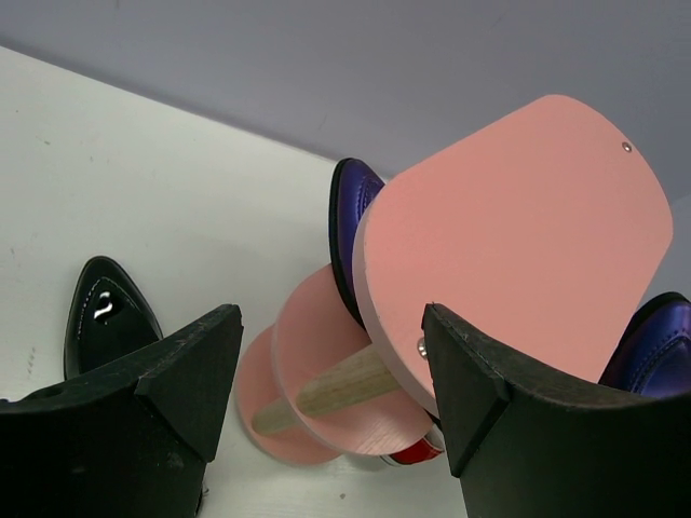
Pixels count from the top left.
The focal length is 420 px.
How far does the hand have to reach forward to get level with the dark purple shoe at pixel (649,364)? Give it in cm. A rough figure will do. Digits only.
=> 10
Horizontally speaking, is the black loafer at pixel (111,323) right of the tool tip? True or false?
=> False.
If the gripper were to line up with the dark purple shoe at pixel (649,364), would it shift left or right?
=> right
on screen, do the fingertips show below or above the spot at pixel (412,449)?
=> Above.
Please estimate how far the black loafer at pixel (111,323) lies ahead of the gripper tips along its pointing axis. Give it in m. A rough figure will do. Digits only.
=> 0.15
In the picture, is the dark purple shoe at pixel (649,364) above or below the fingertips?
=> Below.
